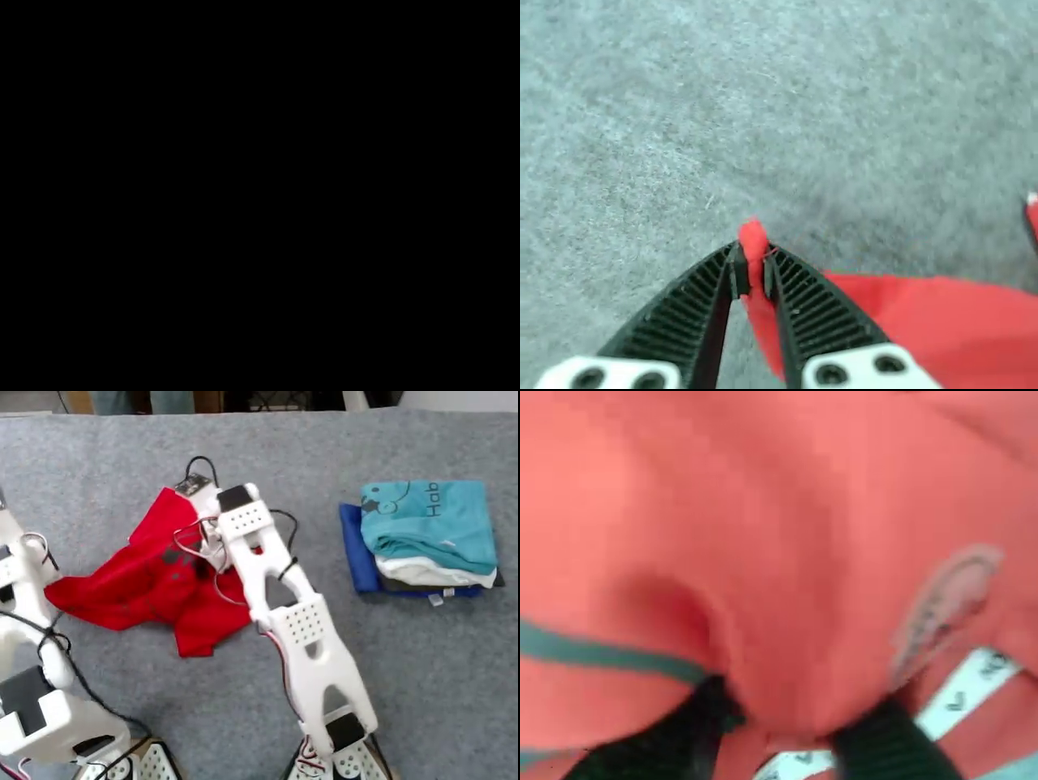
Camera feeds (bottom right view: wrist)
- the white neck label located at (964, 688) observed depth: 11.8 centimetres
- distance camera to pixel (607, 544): 10.3 centimetres
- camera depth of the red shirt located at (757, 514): 10.1 centimetres
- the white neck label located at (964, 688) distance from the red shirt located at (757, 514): 6.4 centimetres
